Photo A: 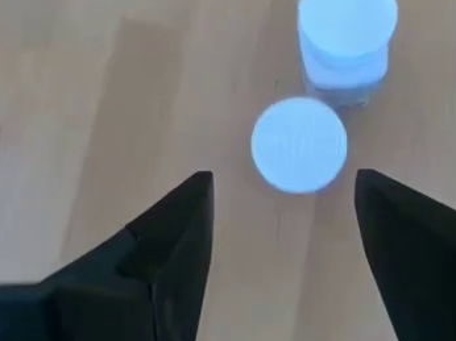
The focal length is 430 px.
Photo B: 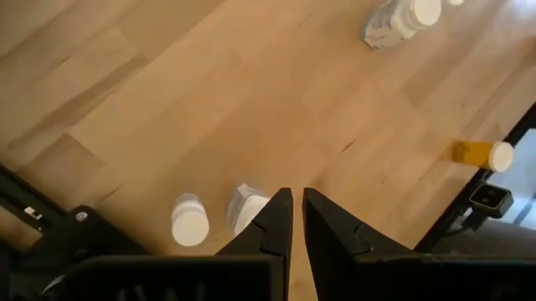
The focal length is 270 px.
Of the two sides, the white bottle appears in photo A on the right.
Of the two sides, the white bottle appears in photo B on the right.
